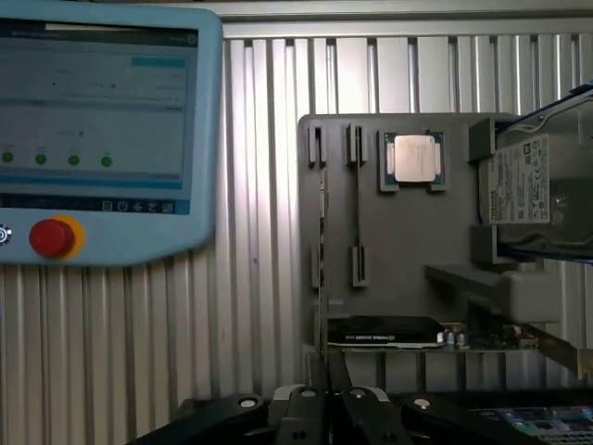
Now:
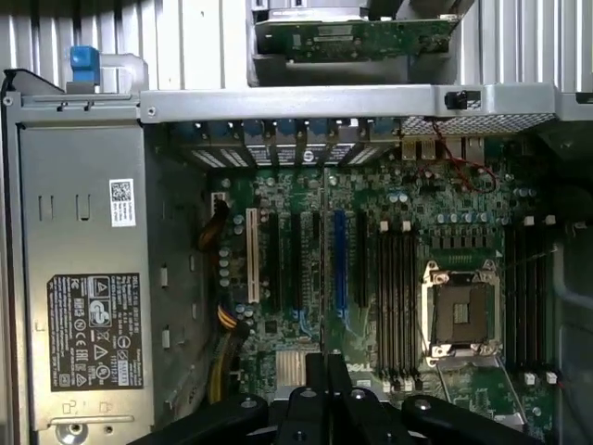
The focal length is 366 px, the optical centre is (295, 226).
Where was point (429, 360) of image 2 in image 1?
out of view
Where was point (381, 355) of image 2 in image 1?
out of view
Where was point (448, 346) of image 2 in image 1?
out of view
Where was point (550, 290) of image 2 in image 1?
out of view
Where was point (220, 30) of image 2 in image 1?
[275, 286]
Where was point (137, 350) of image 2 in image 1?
out of view
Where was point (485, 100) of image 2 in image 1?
out of view
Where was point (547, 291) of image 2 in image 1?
out of view
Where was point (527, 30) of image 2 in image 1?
[590, 279]
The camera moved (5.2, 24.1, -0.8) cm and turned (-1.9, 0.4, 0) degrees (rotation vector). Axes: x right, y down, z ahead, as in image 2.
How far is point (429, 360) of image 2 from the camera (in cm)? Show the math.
Same point in image 1: out of view, so can't triangulate
Depth by eye ≈ 35.1 cm
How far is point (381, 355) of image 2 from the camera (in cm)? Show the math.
Same point in image 1: out of view, so can't triangulate
Depth by eye ≈ 34.9 cm
